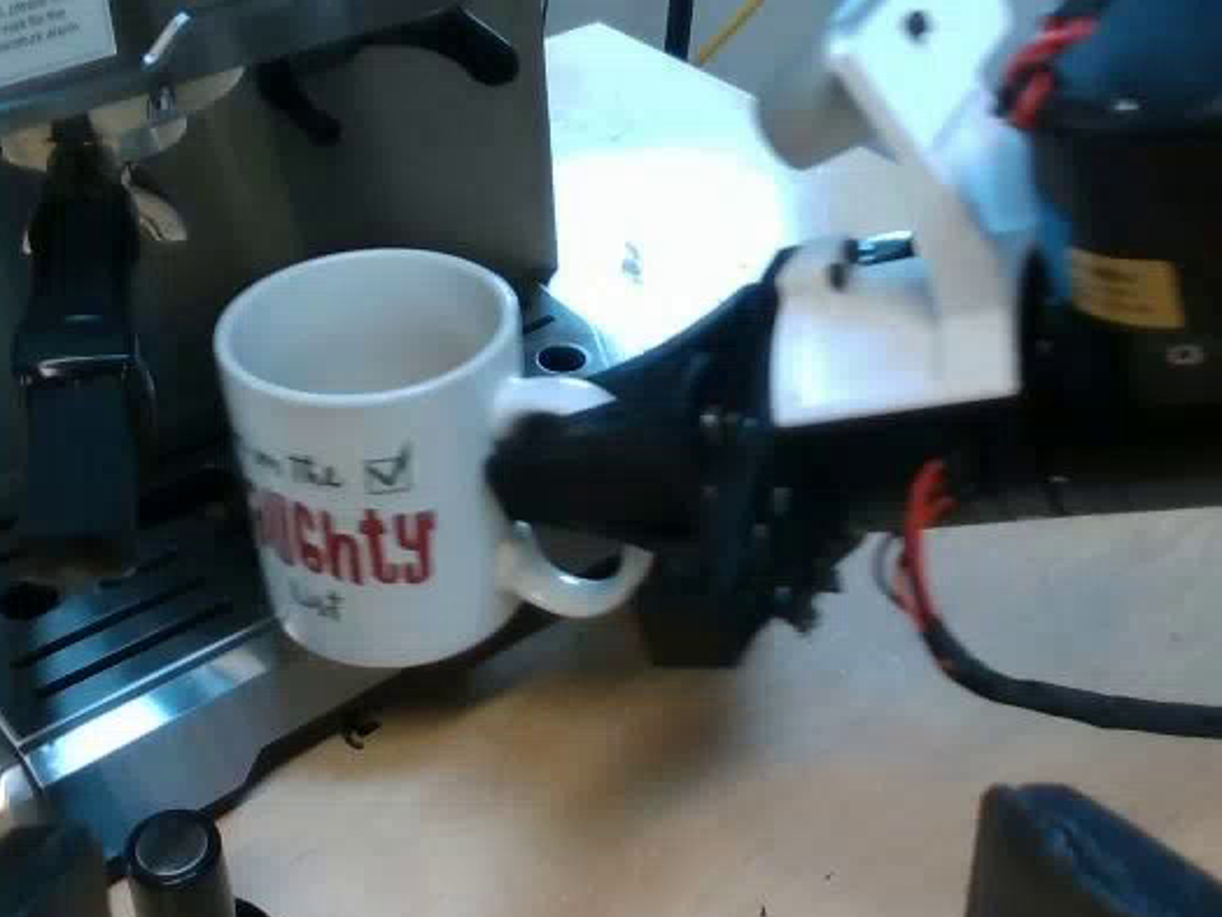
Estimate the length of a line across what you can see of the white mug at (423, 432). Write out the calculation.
Actual span ≈ 11.7 cm
Edge pixels: (378, 251), (476, 642)
Span in the image = √((476 - 378)² + (642 - 251)²) = 403 px
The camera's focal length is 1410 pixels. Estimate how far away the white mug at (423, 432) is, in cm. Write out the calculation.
Depth = focal length × actual span / span in the image = 1410 × 11.7 / 403 = 40.9 cm
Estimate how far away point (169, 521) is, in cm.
47.6
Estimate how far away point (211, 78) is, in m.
0.337
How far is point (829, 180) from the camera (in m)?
0.779
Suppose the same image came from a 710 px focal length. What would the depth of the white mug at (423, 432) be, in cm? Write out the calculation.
Depth = focal length × actual span / span in the image = 710 × 11.7 / 403 = 20.6 cm
